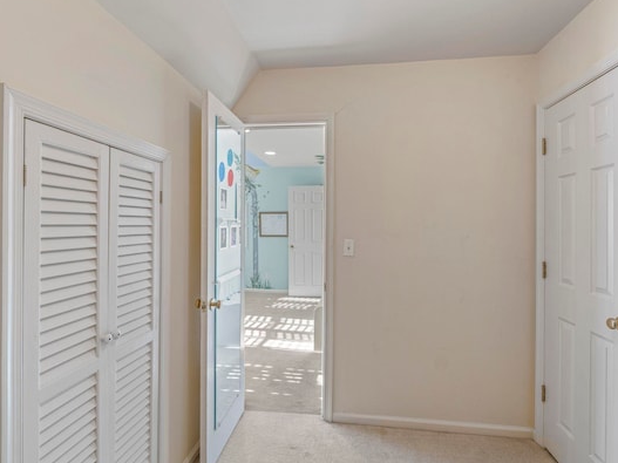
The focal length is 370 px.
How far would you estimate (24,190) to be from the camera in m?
1.01

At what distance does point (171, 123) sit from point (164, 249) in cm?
63

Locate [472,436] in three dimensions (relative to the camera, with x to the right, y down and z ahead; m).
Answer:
(1.05, 1.32, 2.33)

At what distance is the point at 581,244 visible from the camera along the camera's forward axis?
186 cm

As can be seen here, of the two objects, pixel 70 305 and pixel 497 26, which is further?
pixel 497 26

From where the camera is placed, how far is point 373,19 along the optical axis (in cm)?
195

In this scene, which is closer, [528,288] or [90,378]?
[90,378]

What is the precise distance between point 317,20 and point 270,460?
2.46 m

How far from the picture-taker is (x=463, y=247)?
7.80 ft

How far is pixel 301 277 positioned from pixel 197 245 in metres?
4.75

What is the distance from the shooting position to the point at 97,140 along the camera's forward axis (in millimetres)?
1308

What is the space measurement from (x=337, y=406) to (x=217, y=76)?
2.25 metres

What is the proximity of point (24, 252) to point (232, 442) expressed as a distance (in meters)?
1.79

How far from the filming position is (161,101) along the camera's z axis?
175cm

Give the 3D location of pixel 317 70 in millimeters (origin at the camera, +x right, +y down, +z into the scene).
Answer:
(57, -1096, 2508)

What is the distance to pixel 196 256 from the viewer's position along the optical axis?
2.15 m

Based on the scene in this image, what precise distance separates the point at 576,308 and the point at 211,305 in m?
1.93

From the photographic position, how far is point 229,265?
2.33 m

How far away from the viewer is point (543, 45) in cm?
218

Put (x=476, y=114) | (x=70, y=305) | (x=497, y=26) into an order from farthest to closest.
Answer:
(x=476, y=114), (x=497, y=26), (x=70, y=305)

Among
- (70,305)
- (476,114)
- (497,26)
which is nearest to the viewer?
(70,305)

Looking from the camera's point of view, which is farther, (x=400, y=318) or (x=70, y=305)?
(x=400, y=318)

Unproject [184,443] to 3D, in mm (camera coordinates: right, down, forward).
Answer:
(-684, 1170, 2017)
